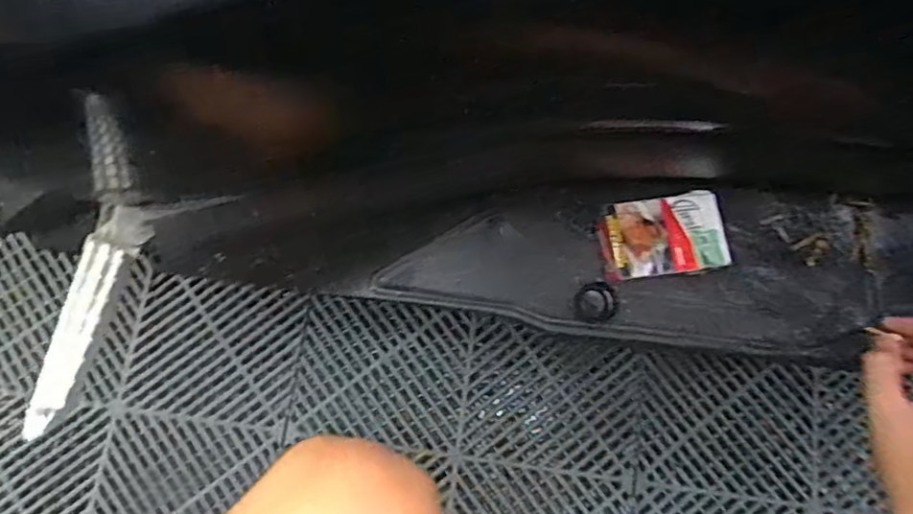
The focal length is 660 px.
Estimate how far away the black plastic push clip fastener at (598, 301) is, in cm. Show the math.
Endpoints: (573, 301), (618, 302)
Real span ≈ 3.3 cm
Span in pixels = √((618 - 573)² + (302 - 301)²) = 45 px
Distance = focal length × real span / span in pixels = 660 × 3.3 / 45 = 48.4 cm
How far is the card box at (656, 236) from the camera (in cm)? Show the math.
Endpoints: (600, 246), (724, 227)
Real span ≈ 9.3 cm
Span in pixels = √((724 - 600)² + (246 - 227)²) = 125 px
Distance = focal length × real span / span in pixels = 660 × 9.3 / 125 = 49.1 cm
